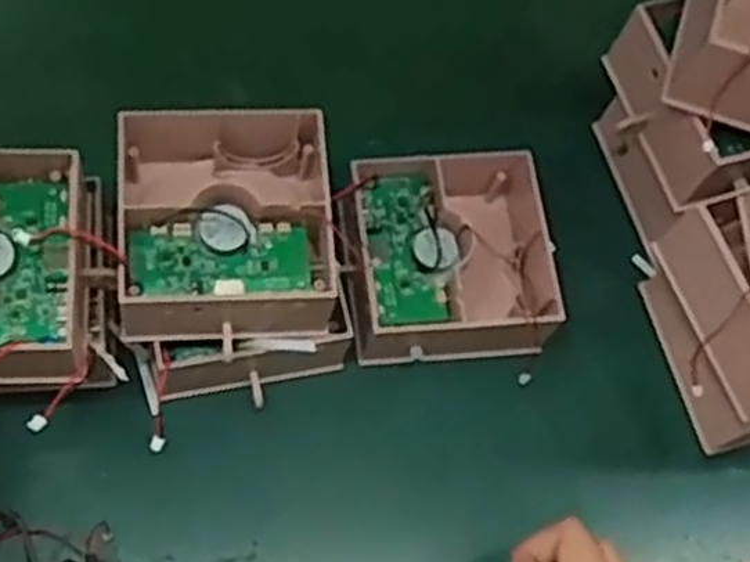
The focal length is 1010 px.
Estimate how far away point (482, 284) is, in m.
0.53
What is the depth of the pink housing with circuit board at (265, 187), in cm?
49.8
